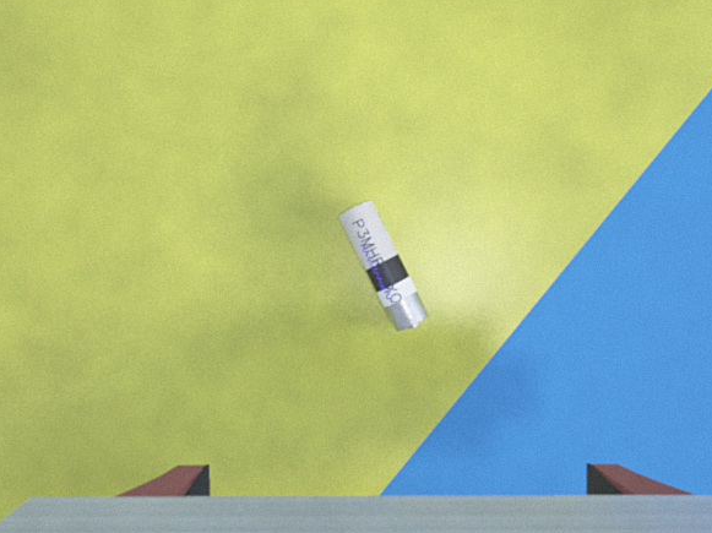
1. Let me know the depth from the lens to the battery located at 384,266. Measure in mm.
218 mm
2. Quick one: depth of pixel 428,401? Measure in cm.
23.3 cm
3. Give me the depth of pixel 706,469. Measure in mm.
230 mm
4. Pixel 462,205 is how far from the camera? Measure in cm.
23.0 cm
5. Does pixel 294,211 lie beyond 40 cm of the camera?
no
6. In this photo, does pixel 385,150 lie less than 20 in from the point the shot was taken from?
yes
